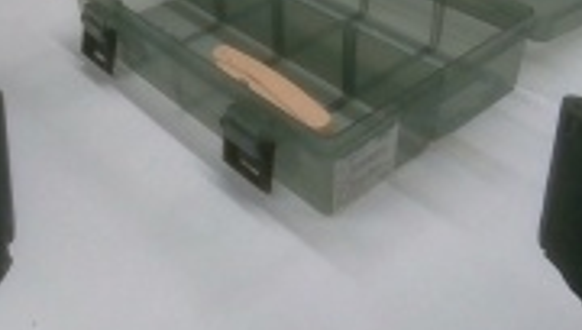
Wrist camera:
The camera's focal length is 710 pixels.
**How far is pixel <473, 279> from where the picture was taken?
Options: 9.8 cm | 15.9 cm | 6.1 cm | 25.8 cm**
25.8 cm

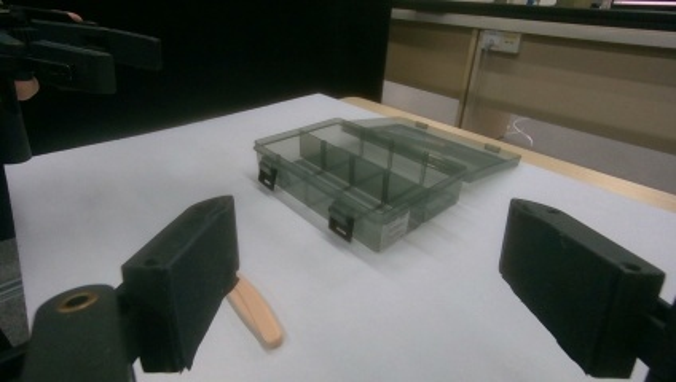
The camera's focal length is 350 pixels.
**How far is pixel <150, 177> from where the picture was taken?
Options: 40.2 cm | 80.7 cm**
40.2 cm

